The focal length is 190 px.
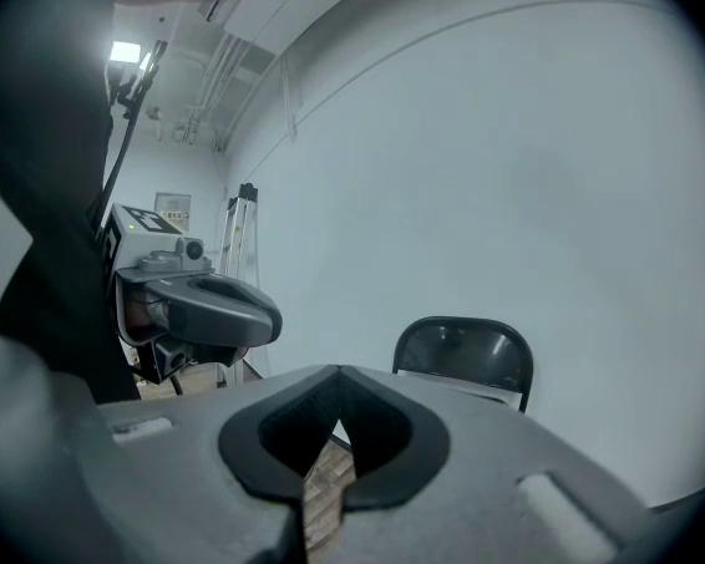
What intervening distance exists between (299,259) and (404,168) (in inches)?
30.43

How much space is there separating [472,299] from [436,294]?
0.121 metres

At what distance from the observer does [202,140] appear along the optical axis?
2130 mm

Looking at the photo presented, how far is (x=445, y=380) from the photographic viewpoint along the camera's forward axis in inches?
22.59

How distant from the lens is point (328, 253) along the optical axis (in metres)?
0.963

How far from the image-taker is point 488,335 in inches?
19.59

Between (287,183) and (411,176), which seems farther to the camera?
(287,183)

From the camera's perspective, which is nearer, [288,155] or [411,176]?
[411,176]

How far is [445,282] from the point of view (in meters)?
0.601

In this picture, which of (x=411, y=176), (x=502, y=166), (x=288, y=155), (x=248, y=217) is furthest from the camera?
(x=248, y=217)

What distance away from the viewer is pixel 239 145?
6.308 feet

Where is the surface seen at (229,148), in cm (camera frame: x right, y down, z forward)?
(-194.2, -211.7, 225.3)

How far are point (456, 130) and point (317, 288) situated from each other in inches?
37.49

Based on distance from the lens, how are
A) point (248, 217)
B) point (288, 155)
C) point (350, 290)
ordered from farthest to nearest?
point (248, 217) > point (288, 155) > point (350, 290)

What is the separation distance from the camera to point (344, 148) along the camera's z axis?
82.4 centimetres

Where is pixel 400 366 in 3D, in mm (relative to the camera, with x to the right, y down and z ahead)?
(182, 320, 677)

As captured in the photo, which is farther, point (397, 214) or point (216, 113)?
point (216, 113)

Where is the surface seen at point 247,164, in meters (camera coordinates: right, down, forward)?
(-1.166, -1.302, 1.704)

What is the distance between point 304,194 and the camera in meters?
1.067

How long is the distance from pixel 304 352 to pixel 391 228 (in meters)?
0.934

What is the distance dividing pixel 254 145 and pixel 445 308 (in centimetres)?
228.5

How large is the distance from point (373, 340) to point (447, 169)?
0.725 meters

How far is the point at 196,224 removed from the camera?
2143mm
